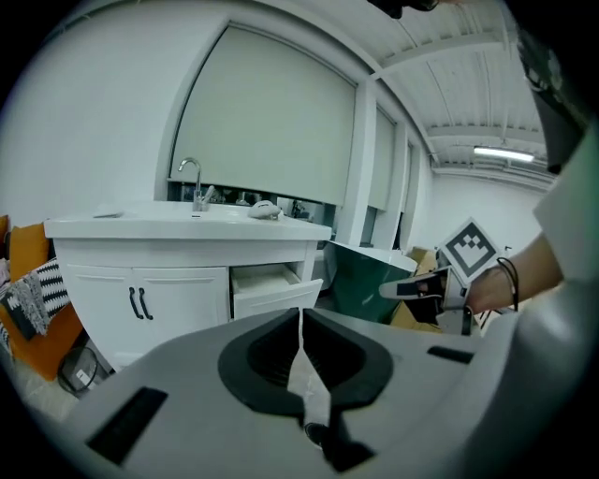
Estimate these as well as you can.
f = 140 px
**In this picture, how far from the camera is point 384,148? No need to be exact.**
1.7 meters

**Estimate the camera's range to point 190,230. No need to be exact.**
0.3 meters

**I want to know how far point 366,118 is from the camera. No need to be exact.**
1.2 meters

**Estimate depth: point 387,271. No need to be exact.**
0.7 meters

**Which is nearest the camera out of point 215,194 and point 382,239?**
point 215,194

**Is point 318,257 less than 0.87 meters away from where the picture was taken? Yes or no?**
no

